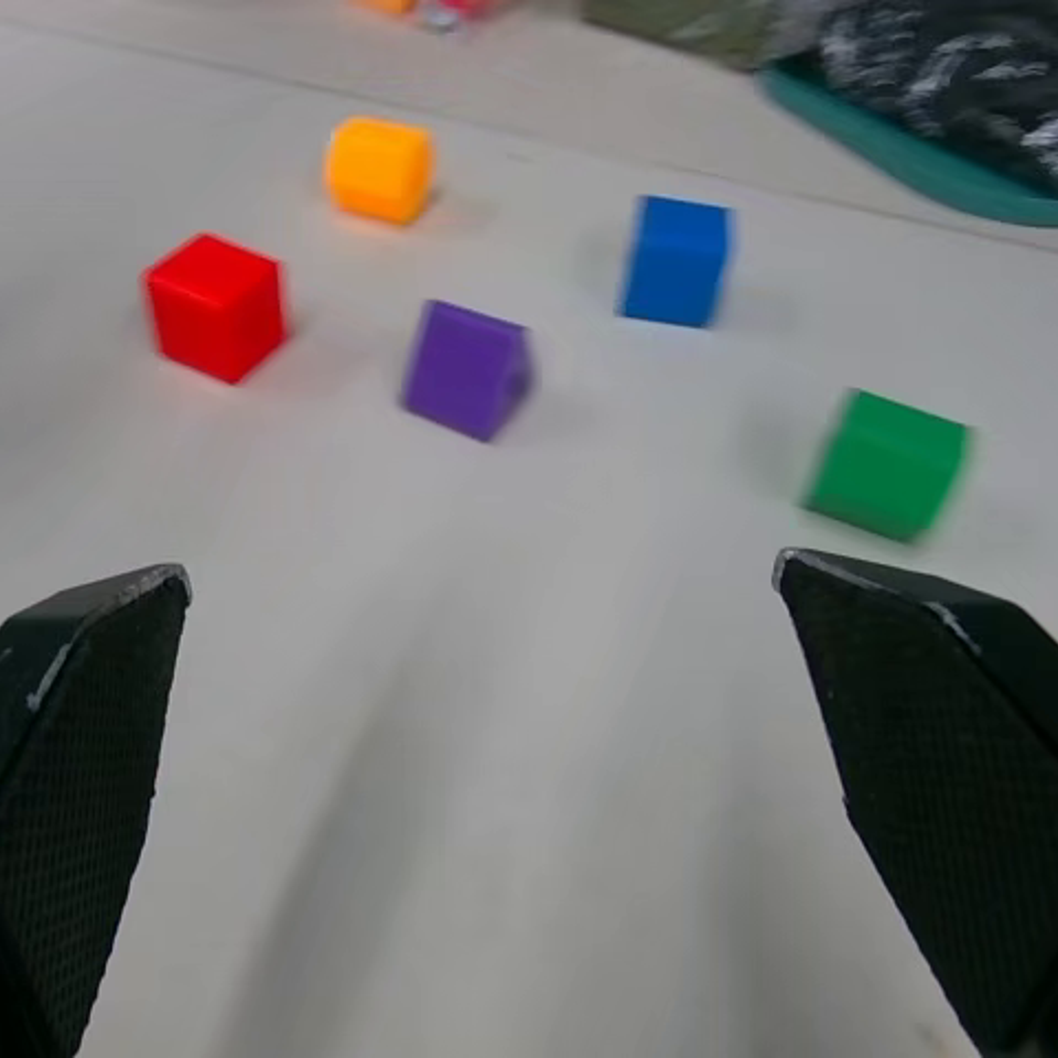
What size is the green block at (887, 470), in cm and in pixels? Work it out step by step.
True size: about 3.2 cm
Endpoints: (866, 529), (911, 405)
Size in the image = sqrt((911 - 866)^2 + (529 - 405)^2) = 132 px
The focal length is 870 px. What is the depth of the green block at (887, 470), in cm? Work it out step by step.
Distance from the camera = focal length * true size / size in the image = 870 * 3.2 / 132 = 21.1 cm
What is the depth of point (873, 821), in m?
0.084
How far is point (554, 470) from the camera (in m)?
0.232
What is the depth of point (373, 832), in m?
0.165
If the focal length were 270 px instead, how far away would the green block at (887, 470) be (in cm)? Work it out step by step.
Distance from the camera = focal length * true size / size in the image = 270 * 3.2 / 132 = 6.5 cm
